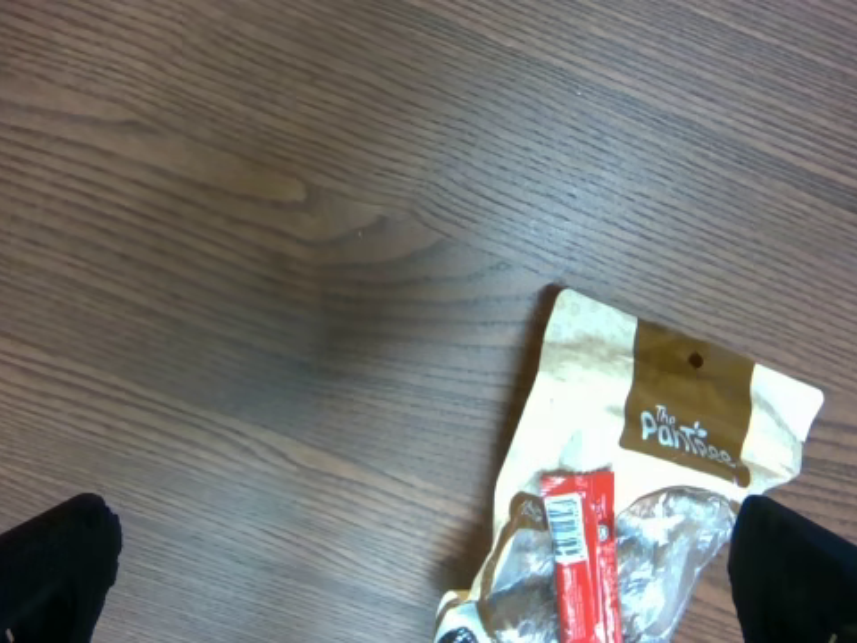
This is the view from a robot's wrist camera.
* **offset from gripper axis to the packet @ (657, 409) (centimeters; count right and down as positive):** (+11.2, +8.0)
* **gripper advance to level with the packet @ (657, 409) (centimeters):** 14.9
